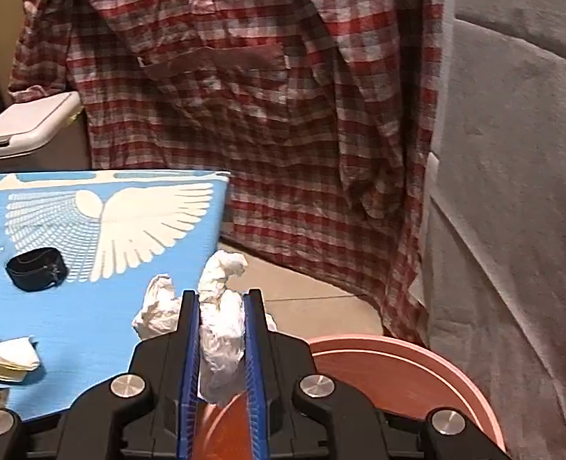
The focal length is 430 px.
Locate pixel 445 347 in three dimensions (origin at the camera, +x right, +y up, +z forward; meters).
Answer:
(0.172, -0.123, 0.414)

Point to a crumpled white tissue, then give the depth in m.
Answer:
(221, 330), 0.113 m

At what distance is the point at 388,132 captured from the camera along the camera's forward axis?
1.580ft

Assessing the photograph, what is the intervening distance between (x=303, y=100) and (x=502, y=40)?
13.91 inches

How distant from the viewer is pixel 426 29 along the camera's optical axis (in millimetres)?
421

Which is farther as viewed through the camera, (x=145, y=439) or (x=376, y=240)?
(x=376, y=240)

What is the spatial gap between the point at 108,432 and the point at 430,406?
36.6cm

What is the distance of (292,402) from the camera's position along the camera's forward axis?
0.080 metres

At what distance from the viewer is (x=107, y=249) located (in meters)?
0.426

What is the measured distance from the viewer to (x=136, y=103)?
0.813 m

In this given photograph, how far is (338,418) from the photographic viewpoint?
0.073 m

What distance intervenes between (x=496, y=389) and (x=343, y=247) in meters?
0.452

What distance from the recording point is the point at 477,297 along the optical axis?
0.357 meters

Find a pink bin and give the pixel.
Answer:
(395, 351)

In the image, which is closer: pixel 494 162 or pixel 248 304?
pixel 248 304

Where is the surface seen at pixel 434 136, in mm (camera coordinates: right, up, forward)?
(169, 99, 443)

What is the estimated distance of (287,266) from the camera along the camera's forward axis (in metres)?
0.850

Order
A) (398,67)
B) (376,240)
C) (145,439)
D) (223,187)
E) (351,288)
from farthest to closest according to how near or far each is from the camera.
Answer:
(351,288) → (376,240) → (223,187) → (398,67) → (145,439)

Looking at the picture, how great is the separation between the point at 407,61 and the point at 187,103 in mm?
435
